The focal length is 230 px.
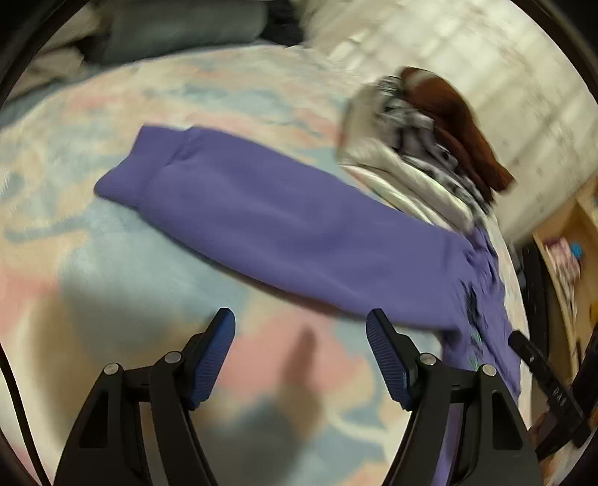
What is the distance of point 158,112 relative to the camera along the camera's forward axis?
18.3 centimetres

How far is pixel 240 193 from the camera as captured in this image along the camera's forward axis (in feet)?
0.544

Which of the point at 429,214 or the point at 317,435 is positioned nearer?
the point at 317,435

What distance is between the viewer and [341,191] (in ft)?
0.760

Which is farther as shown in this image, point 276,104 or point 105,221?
point 276,104

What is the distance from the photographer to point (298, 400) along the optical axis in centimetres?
12.0

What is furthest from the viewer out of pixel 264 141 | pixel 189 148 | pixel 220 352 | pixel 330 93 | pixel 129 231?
pixel 330 93

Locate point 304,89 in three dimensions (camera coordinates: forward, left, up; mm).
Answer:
(421, -15, 370)

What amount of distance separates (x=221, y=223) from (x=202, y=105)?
0.645 ft

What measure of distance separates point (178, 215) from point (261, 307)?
81 mm

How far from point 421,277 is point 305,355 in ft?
0.565

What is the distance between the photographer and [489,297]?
37.6cm

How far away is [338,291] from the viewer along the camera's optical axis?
163 mm

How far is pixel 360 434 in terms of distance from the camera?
123 mm

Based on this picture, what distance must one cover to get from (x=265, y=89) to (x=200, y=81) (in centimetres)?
12.4

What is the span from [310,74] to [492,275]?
2.441 feet

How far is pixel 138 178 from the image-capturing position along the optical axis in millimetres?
130

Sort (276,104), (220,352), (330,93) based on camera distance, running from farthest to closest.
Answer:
(330,93), (276,104), (220,352)

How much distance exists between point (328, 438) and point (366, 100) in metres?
0.451

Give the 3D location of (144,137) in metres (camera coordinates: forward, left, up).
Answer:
(0.149, 0.133, 0.101)

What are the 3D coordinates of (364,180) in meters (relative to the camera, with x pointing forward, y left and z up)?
(0.326, -0.102, 0.112)

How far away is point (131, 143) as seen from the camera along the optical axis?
5.83 inches

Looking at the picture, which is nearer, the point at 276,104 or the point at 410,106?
the point at 410,106
